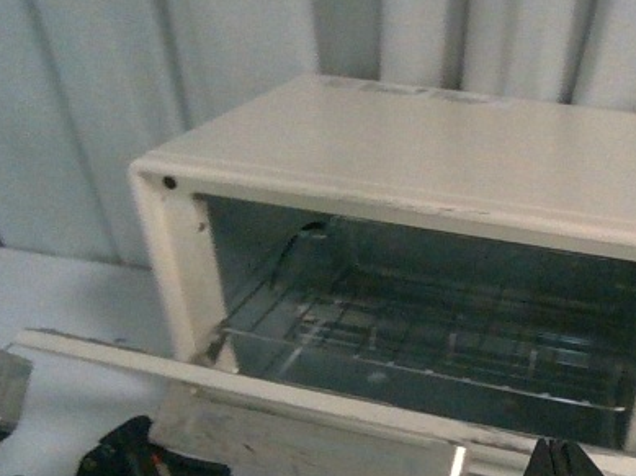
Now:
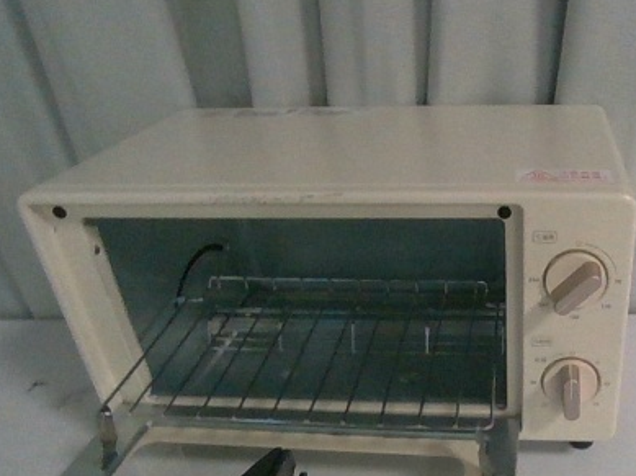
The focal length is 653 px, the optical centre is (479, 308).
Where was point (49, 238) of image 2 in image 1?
[155, 205]
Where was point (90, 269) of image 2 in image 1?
[191, 242]
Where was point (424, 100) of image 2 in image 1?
[570, 96]
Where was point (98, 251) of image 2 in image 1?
[203, 227]
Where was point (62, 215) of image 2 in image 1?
[172, 186]
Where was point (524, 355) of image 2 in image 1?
out of view
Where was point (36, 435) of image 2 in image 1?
[112, 399]
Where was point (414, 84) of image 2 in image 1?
[562, 78]
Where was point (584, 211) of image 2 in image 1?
out of view
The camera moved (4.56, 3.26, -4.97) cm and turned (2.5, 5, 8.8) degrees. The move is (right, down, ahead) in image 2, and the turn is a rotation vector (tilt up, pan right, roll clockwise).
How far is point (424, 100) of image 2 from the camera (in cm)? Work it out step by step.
Same point in image 1: (570, 96)
Lens distortion: small
Corrected for the turn = (570, 96) rotated by (-2.5, -5, -8.8) degrees = (481, 121)
Parallax in x = 481 - 424 = 57 px
Pixels from centre = 481 - 479 = 2 px
Depth = (focal length * move right - pixels from centre * move ahead) / parallax = (653 * 4.56 - 2 * (-4.97)) / 57 = (2977.68 - (-9.94)) / 57 = 2987.62 / 57 = 52.4 cm
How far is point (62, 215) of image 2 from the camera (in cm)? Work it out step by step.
Same point in image 1: (172, 186)
Lens distortion: small
Corrected for the turn = (172, 186) rotated by (-2.5, -5, -8.8) degrees = (88, 265)
Parallax in y = 265 - 215 = 50 px
Pixels from centre = 265 - 308 = -43 px
Depth = (focal length * move down - pixels from centre * move ahead) / parallax = (653 * 3.26 - (-43) * (-4.97)) / 50 = (2128.78 - 213.71) / 50 = 1915.07 / 50 = 38.3 cm
